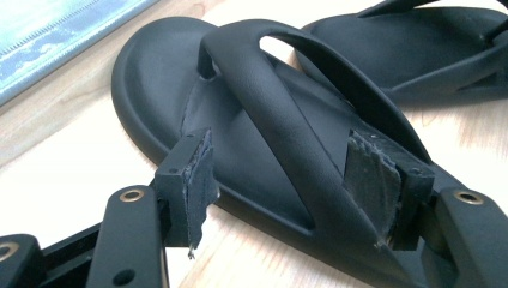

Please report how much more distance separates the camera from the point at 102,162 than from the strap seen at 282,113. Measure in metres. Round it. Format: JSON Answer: {"answer_m": 0.02}
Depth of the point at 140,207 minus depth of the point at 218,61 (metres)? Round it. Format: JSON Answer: {"answer_m": -0.08}
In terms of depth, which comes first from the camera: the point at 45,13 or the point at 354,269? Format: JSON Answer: {"answer": "point at 354,269"}
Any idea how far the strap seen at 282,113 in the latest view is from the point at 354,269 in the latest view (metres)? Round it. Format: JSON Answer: {"answer_m": 0.10}
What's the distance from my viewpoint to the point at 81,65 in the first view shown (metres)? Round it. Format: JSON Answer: {"answer_m": 0.18}
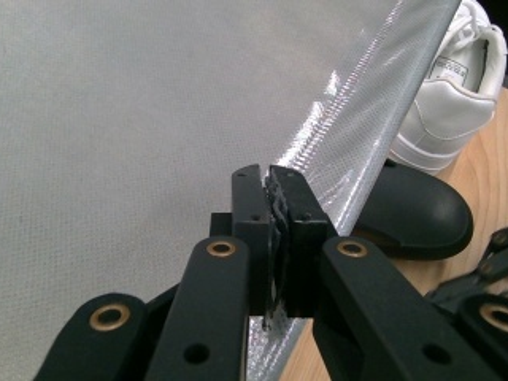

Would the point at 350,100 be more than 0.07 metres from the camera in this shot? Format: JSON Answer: {"answer": true}
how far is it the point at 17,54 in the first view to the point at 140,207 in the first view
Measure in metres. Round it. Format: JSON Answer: {"answer_m": 0.18}
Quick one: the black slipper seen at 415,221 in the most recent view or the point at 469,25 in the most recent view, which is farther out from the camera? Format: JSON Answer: {"answer": "point at 469,25 in the most recent view"}
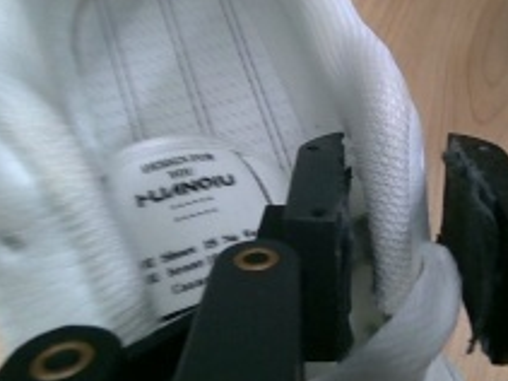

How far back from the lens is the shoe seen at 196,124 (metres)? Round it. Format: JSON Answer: {"answer_m": 0.16}
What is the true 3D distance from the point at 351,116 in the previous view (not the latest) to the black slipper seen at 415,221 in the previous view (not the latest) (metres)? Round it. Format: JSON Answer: {"answer_m": 0.19}
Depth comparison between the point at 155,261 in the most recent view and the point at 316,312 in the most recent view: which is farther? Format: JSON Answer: {"answer": "point at 155,261 in the most recent view"}
